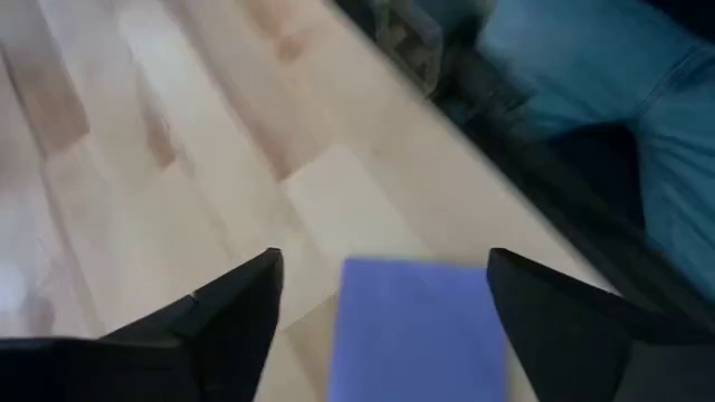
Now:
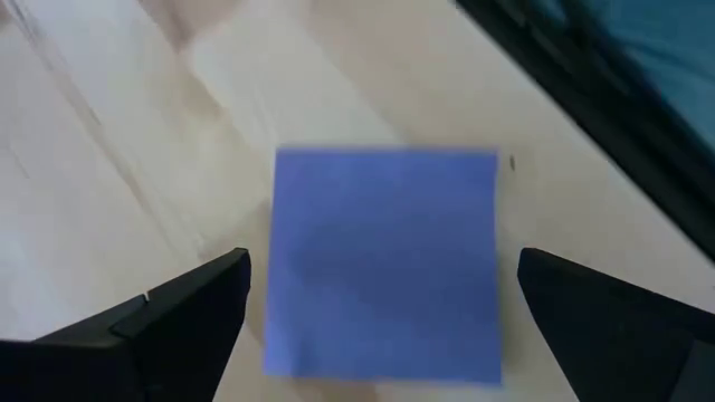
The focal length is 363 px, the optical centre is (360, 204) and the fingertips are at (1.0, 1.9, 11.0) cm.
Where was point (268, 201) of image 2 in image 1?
[336, 294]
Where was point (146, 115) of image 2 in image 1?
[254, 226]
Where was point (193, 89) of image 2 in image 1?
[287, 210]
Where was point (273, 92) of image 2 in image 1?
[341, 214]
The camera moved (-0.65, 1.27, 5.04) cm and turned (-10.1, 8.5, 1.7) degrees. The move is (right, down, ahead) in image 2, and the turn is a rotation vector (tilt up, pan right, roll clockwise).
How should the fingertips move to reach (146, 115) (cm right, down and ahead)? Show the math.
In image 1: (254, 226)
Lens distortion: small
With the camera's turn undone = (254, 226) rotated by (10.1, -8.5, -1.7) degrees = (192, 165)
Shift in y = 165 - 115 = 50 px
Pixels from centre = 165 - 204 = -39 px
Depth = (focal length × move down - pixels from centre × move ahead) / shift = (363 × 1.27 - (-39) × 5.04) / 50 = (461.01 - (-196.56)) / 50 = 657.57 / 50 = 13.2 cm
Right of the camera = (x - centre x) × depth / focal length = (146 - 360) × 13.2 / 363 = -7.8 cm
Down from the camera = (y - centre y) × depth / focal length = (115 - 204) × 13.2 / 363 = -3.2 cm
Offset = (right, down, depth) - fingertips = (-7.8, -3.2, 13.2) - (1.0, 1.9, 11.0) = (-8.8, -5.1, 2.2) cm
Between the fingers? no
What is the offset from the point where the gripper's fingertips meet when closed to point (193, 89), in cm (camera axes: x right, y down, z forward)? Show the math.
In image 1: (287, 210)
Lens distortion: small
With the camera's turn undone = (287, 210) rotated by (10.1, -8.5, -1.7) degrees = (227, 147)
Shift in y = 147 - 89 = 58 px
Pixels from centre = 147 - 204 = -57 px
Depth = (focal length × move down - pixels from centre × move ahead) / shift = (363 × 1.27 - (-57) × 5.04) / 58 = (461.01 - (-287.28)) / 58 = 748.29 / 58 = 12.9 cm
Right of the camera = (x - centre x) × depth / focal length = (193 - 360) × 12.9 / 363 = -5.9 cm
Down from the camera = (y - centre y) × depth / focal length = (89 - 204) × 12.9 / 363 = -4.1 cm
Offset = (right, down, depth) - fingertips = (-5.9, -4.1, 12.9) - (1.0, 1.9, 11.0) = (-6.9, -6.0, 1.9) cm
Between the fingers? no
